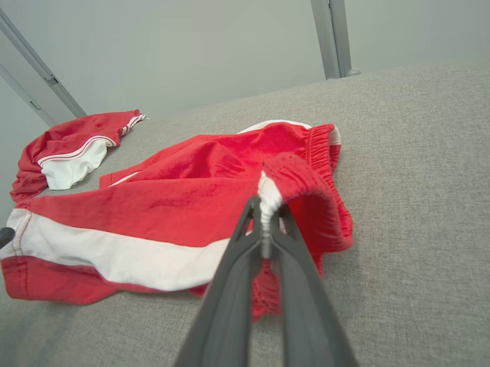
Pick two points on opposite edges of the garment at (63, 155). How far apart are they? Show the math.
Actual size ≈ 26.7 cm
Endpoints: (11, 194), (123, 112)
Apparent size = √((123 − 11)² + (194 − 112)²) = 139 px
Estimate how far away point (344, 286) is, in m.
0.143
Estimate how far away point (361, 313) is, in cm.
13.1
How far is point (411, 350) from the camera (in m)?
0.114
